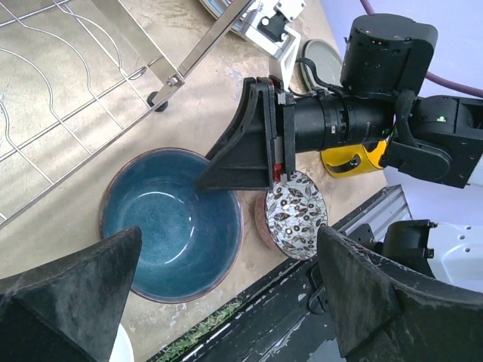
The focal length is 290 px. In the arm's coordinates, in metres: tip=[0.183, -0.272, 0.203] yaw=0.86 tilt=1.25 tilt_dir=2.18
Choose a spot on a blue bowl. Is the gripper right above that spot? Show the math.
Blue bowl: pixel (192, 229)
Where the gripper would land: (120, 258)
Error right in the picture ≈ 0.067 m
Error up in the picture ≈ 0.034 m
Picture right, in the arm's axes = (cos(yaw), sin(yaw)) = (cos(0.86), sin(0.86)) = (0.652, 0.758)
Picture up, in the arm's axes = (-sin(yaw), cos(yaw)) = (-0.758, 0.652)
Move = error right · picture right + error up · picture up = 0.067 · (0.652, 0.758) + 0.034 · (-0.758, 0.652) = (0.018, 0.073) m
Goal = tip + move = (0.183, -0.272) + (0.018, 0.073) = (0.201, -0.199) m
Length of the move = √(0.018² + 0.073²) = 0.075 m
Lined up (within 0.02 m)? 0.075 ≥ 0.02, so no
